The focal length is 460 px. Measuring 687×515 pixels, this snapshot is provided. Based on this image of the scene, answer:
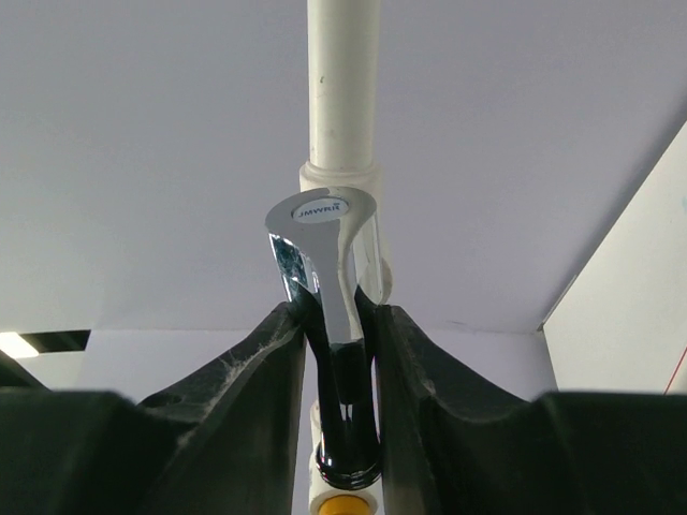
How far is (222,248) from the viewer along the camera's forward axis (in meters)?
0.742

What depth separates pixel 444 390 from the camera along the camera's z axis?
7.7cm

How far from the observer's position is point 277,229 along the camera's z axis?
12.6 cm

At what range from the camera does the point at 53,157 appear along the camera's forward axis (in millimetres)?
592

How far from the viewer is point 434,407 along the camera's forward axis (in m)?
0.066

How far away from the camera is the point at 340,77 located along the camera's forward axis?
6.79 inches

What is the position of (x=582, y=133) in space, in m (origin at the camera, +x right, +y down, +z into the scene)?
(0.286, -0.149, 0.547)

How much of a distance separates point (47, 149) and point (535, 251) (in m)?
0.710

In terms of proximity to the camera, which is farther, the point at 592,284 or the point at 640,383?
the point at 592,284

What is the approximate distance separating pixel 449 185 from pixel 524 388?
492 millimetres

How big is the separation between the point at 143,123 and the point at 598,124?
539 mm

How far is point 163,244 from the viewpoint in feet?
2.410

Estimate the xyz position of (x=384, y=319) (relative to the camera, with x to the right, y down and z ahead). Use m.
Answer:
(0.011, 0.016, 0.123)

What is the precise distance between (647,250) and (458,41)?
36.5 centimetres

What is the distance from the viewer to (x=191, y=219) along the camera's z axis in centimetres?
68.8

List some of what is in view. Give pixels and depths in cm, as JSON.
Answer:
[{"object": "white pipe", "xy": [340, 87], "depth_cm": 17.4}]

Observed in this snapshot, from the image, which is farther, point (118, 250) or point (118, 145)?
point (118, 250)

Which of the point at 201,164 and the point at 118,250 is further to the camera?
the point at 118,250
